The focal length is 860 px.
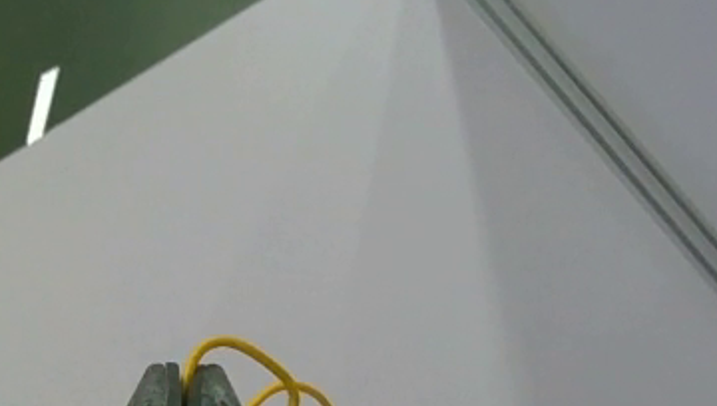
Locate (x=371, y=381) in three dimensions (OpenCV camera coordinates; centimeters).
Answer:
(0.9, 16.2, 78.4)

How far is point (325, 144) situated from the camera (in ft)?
2.824

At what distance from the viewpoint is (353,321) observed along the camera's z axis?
0.799 metres

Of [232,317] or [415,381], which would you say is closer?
[232,317]

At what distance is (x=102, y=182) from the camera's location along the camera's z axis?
29.34 inches

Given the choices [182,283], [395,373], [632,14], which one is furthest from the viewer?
[632,14]

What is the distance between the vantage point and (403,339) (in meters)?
0.815

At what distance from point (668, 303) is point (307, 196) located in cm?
40.9

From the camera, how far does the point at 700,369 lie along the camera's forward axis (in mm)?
951

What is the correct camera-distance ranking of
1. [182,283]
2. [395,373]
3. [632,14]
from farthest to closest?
[632,14] → [395,373] → [182,283]

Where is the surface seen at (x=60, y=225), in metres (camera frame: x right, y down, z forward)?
(-0.257, 0.019, 0.713)

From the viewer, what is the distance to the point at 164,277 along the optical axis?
2.413 feet

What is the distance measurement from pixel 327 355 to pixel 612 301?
1.075 ft

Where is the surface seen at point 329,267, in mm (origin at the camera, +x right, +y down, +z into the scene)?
(-30, 61, 810)

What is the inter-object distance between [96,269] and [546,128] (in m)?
0.523

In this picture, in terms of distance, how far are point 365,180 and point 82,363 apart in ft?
1.098

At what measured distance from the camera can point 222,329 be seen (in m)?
0.740

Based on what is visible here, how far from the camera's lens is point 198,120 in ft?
2.662

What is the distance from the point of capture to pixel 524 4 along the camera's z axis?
3.281 feet

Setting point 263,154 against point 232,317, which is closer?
point 232,317

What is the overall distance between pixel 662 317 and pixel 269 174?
0.443m

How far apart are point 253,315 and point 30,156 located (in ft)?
0.797

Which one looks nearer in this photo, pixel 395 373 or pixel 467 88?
pixel 395 373
